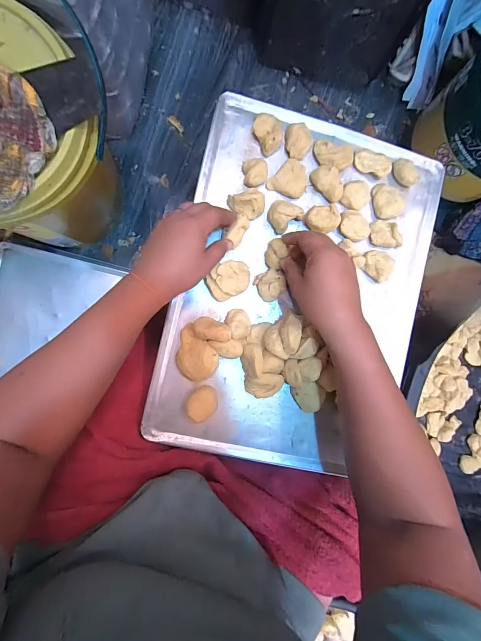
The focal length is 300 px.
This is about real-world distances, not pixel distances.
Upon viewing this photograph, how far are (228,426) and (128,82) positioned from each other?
67.1 centimetres

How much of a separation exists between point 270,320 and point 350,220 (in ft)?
0.547

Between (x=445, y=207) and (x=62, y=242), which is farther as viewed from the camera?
(x=445, y=207)

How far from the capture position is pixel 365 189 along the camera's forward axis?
39.5cm

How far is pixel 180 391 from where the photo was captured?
14.97 inches

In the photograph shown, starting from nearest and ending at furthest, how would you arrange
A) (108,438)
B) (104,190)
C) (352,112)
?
(108,438)
(104,190)
(352,112)

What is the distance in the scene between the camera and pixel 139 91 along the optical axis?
652mm

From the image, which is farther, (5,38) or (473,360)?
(473,360)

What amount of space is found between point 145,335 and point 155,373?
5.4 cm

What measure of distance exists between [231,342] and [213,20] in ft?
2.585

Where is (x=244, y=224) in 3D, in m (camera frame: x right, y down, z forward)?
(0.005, -0.122, 0.382)

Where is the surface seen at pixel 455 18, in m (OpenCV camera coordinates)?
(0.479, -0.675, 0.668)

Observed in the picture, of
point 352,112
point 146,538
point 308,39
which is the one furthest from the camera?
point 352,112

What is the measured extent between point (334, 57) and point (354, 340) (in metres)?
0.702

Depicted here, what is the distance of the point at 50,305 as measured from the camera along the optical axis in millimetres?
648

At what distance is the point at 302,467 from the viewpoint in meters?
0.400

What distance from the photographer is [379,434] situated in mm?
306

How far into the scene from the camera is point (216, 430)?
388 mm

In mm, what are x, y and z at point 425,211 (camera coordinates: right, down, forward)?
(261, -154, 423)

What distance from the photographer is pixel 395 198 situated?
1.306ft

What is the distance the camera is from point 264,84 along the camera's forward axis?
715 mm

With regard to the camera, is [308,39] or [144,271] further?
[308,39]

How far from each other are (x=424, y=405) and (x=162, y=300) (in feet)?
2.399
